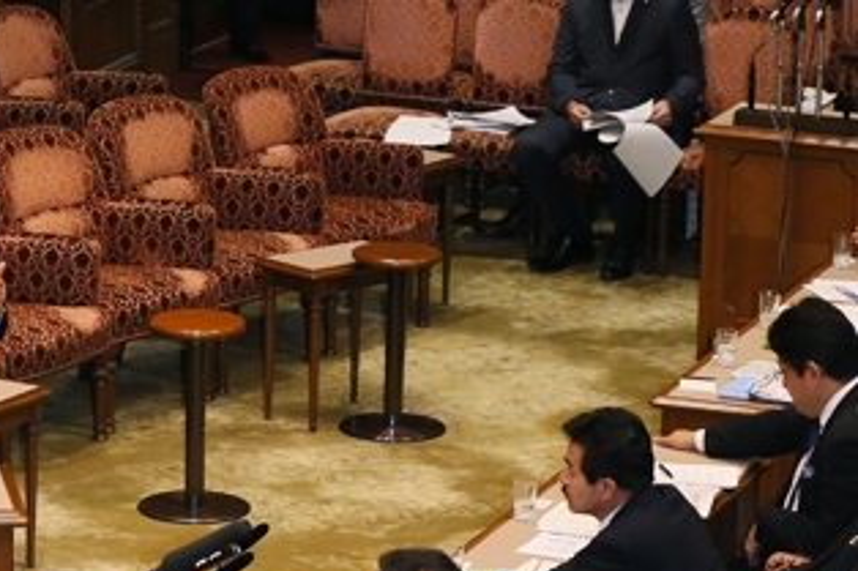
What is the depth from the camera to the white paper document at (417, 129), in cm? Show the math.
Edge pixels: (386, 128), (452, 133)
True size parallel to the image plane ~ 27.4 cm
Apparent size = sqrt((452 - 386)**2 + (133 - 128)**2) = 66 px
Focal length ~ 5930 px
Distance = focal length * true size / apparent size = 5930 * 27.4 / 66 = 2461.8 cm
